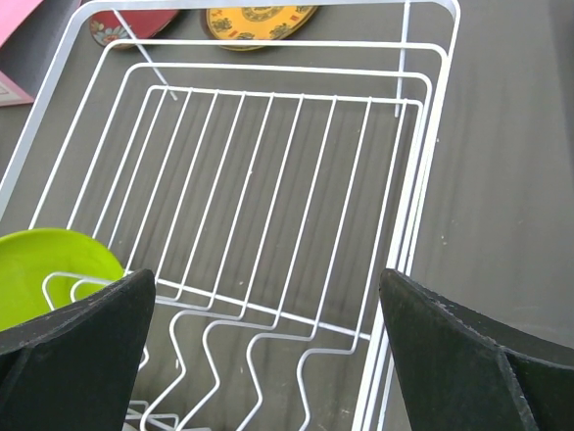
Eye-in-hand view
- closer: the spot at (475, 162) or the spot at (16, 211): The spot at (475, 162).
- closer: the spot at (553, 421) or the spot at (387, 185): The spot at (553, 421).
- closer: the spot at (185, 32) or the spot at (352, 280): The spot at (352, 280).
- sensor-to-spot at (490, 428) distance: 7.5cm.
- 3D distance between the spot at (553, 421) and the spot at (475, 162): 28.3cm.
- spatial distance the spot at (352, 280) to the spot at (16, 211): 41.9cm.
